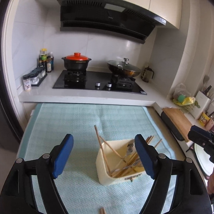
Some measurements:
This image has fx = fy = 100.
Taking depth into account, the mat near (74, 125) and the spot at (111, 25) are 902 mm apart.
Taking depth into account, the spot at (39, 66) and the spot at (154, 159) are 1019 mm apart.
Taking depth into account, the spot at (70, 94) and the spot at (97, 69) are 603 mm apart.
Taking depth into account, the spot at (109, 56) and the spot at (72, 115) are 820 mm apart.
